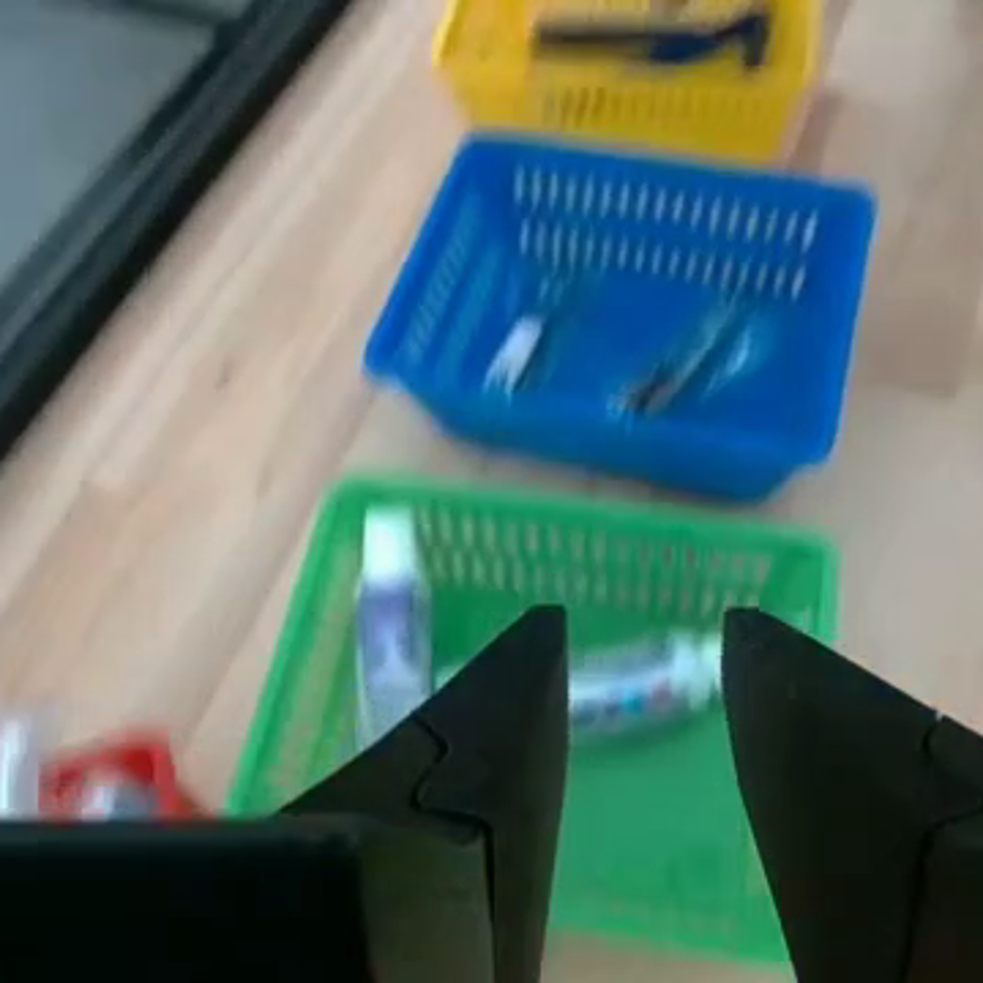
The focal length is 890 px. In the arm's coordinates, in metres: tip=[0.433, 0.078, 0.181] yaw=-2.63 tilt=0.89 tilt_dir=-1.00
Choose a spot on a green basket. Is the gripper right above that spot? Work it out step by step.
Green basket: pixel (632, 809)
Where the gripper would land: (649, 876)
Error right in the image ≈ -0.005 m
Error up in the image ≈ 0.019 m
Image right, in the arm's axes = (cos(yaw), sin(yaw)) = (cos(-2.63), sin(-2.63)) = (-0.872, -0.490)
Image up, in the arm's axes = (-sin(yaw), cos(yaw)) = (0.490, -0.872)
Move = error right · image right + error up · image up = -0.005 · (-0.872, -0.490) + 0.019 · (0.490, -0.872) = (0.014, -0.014) m
Target = tip + move = (0.433, 0.078) + (0.014, -0.014) = (0.447, 0.064) m
Distance to move = √(0.014² + (-0.014)²) = 0.01980 m
Lined up (within 0.02 m)? 0.01980 < 0.02, so yes
